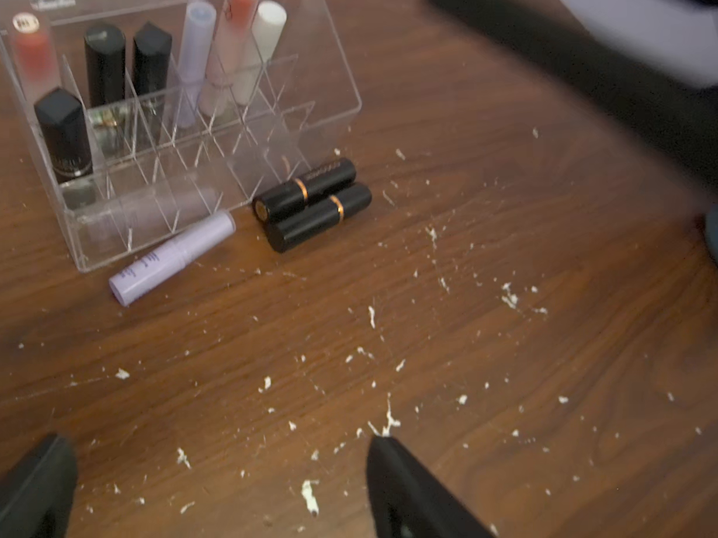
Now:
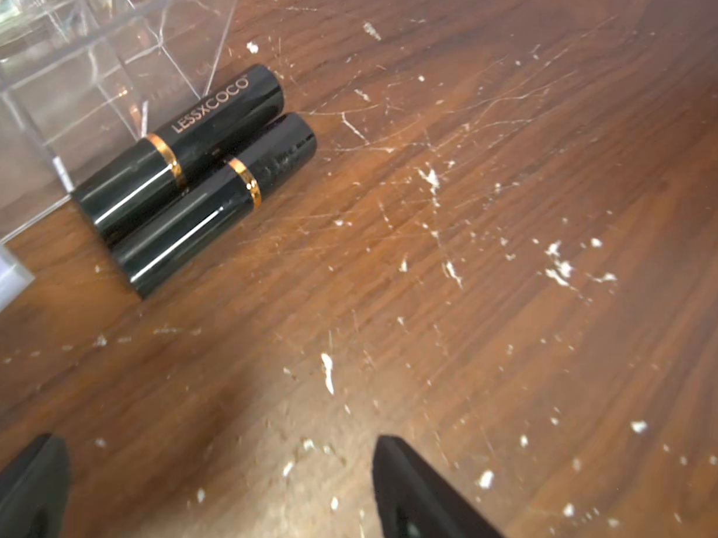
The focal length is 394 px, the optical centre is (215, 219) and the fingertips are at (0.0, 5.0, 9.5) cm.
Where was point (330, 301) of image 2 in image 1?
[374, 281]
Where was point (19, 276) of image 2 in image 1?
[232, 227]
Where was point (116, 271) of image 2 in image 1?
[266, 240]
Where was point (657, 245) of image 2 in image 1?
[575, 300]
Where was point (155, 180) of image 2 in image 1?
[296, 198]
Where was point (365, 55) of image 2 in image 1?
[396, 165]
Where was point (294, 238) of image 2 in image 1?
[356, 246]
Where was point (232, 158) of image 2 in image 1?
[331, 195]
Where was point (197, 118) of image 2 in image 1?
[315, 175]
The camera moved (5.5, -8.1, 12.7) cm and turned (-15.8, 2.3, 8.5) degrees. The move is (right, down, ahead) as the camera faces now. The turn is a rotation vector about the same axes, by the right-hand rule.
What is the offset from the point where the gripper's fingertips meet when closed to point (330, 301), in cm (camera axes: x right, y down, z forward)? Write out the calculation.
Same point in image 1: (374, 281)
Lens distortion: small
With the camera's turn undone = (374, 281) rotated by (15.8, -2.3, -8.5) degrees = (356, 149)
Disparity in y = 149 - 301 = -152 px
Pixels from centre = 149 - 219 = -70 px
Depth = (focal length * move down - pixels from centre * move ahead) / disparity = (394 * (-8.1) - (-70) * 12.7) / (-152) = (-3191.4 - (-889)) / (-152) = -2302.4 / (-152) = 15.1 cm
Right of the camera: about 4.4 cm
Down from the camera: about 2.9 cm
From the fingertips = (right, down, depth) - fingertips = (4.4, 2.9, 15.1) - (0.0, 5.0, 9.5) = (4.4, -2.1, 5.6) cm
If I closed now, would that point be between the fingertips? no
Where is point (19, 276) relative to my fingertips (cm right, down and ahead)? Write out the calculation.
Same point in image 1: (232, 227)
Lens distortion: small
With the camera's turn undone = (232, 227) rotated by (15.8, -2.3, -8.5) degrees = (209, 115)
Disparity in x = 209 - 19 = 190 px
Pixels from centre = 209 - 215 = -6 px
Depth = (focal length * move right - pixels from centre * move ahead) / disparity = (394 * 5.5 - (-6) * 12.7) / 190 = (2167 - (-76.2)) / 190 = 2243.2 / 190 = 11.8 cm
Right of the camera = (x - centre x) * depth / focal length = (19 - 215) * 11.8 / 394 = -5.9 cm
Down from the camera = (y - centre y) * depth / focal length = (276 - 219) * 11.8 / 394 = 1.7 cm
From the fingertips = (right, down, depth) - fingertips = (-5.9, 1.7, 11.8) - (0.0, 5.0, 9.5) = (-5.9, -3.3, 2.3) cm
If I closed now, would that point be between the fingertips? no
